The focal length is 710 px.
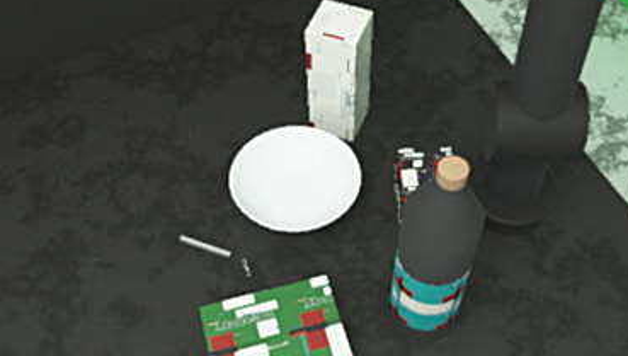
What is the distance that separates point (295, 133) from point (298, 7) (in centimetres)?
32.6

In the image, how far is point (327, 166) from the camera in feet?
3.519

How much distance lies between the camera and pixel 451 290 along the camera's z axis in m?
0.801

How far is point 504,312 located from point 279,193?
0.365 metres

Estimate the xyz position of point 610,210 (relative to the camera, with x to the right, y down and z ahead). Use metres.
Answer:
(0.436, 0.047, 1.027)

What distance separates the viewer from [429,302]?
0.817 metres

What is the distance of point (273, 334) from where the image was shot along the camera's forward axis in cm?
87.5

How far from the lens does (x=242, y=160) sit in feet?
3.446

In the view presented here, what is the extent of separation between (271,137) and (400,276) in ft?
1.142

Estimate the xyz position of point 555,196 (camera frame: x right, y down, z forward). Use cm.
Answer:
(34.5, 2.6, 100.2)

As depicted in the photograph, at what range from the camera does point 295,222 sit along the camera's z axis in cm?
102.4

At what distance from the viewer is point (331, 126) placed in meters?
1.111

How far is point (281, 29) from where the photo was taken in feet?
4.179

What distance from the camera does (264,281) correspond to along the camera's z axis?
972 millimetres

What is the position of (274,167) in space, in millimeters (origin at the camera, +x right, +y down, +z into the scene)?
(-57, -14, 1079)
